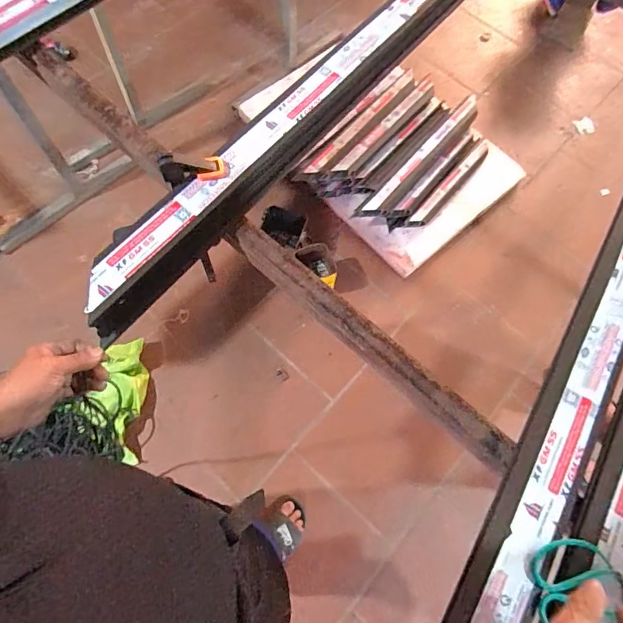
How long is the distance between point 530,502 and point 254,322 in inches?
42.77

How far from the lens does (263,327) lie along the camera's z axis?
1483mm

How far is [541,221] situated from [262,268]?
138.8 cm

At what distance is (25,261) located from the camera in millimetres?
1535

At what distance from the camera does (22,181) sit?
65.50 inches

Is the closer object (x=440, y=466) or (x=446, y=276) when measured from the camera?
(x=440, y=466)

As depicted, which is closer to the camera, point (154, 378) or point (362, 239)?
point (154, 378)

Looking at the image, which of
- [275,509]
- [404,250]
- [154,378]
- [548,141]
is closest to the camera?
[275,509]

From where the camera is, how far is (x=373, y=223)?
5.249ft

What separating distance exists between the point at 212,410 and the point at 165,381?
0.179 m

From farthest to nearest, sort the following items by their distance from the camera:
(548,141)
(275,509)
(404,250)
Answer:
(548,141), (404,250), (275,509)

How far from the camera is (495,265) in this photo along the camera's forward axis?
161.1 cm

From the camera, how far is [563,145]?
5.983ft

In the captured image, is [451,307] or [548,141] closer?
[451,307]

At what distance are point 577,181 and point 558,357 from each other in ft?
4.836

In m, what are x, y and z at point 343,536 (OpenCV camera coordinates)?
(0.091, 0.634, 1.281)

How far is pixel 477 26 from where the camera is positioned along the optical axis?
81.36 inches

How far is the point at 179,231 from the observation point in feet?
2.016

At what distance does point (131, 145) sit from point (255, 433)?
36.03 inches

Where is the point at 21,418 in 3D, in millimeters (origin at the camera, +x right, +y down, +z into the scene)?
(-324, 120, 508)

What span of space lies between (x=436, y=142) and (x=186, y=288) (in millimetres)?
991

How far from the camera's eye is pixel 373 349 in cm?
61.6

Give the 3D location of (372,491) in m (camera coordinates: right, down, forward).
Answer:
(0.176, 0.520, 1.315)
